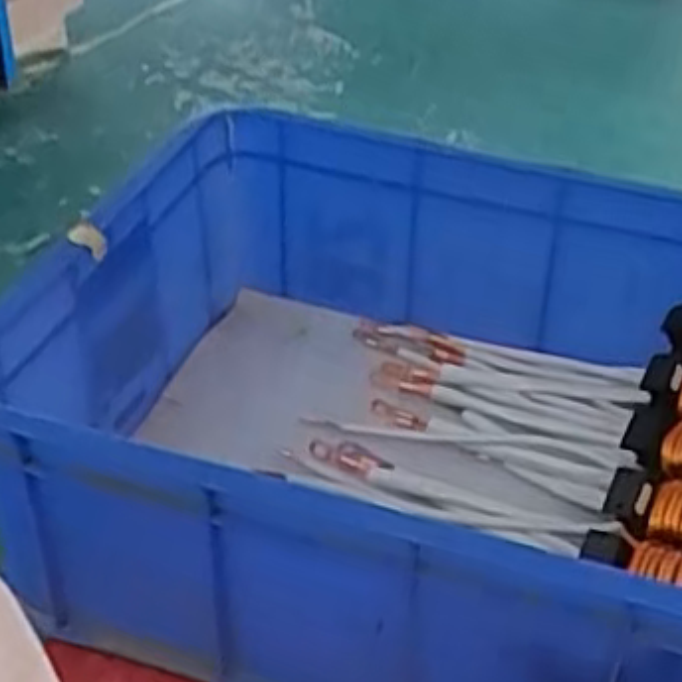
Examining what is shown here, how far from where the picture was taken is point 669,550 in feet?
2.297

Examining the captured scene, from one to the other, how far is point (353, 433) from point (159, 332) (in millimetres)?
183

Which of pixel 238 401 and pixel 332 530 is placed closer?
pixel 332 530

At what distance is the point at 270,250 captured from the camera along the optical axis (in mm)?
1042

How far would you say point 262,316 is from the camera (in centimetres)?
105.2

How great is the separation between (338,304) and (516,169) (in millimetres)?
231

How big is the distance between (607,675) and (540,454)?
0.922 ft

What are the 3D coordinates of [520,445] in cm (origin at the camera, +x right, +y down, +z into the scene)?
(14.2, 8.2, 90.6)

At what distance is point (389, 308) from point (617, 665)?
1.530 ft

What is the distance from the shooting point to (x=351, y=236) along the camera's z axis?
3.282 feet

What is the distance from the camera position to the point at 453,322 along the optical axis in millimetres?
1004

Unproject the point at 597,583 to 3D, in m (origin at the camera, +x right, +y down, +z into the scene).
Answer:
(0.130, 0.123, 0.575)

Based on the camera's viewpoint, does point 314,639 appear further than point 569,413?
No

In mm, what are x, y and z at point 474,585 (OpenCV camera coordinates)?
(73, 133, 621)

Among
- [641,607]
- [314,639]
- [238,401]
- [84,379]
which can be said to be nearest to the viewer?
[641,607]

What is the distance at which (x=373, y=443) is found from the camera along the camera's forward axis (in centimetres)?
91.0

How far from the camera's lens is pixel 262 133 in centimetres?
96.9

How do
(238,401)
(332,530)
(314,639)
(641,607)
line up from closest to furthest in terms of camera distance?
1. (641,607)
2. (332,530)
3. (314,639)
4. (238,401)

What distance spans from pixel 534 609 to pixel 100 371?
1.269 feet

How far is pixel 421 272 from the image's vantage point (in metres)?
0.990

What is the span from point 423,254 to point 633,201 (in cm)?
18.7

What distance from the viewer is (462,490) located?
866mm

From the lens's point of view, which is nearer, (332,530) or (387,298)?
(332,530)
